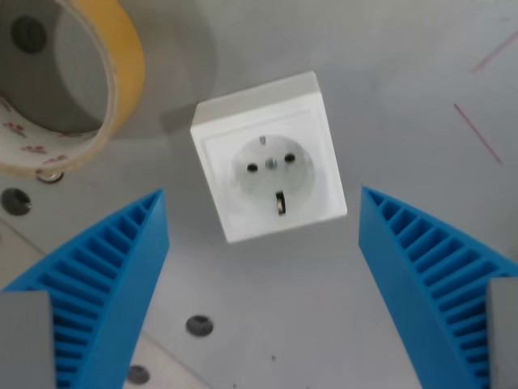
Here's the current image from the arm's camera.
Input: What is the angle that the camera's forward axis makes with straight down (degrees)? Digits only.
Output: 24
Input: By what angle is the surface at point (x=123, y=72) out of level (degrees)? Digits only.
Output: 90
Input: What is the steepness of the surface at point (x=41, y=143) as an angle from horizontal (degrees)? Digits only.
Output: 90
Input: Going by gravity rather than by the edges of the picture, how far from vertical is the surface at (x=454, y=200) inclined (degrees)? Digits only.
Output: 90
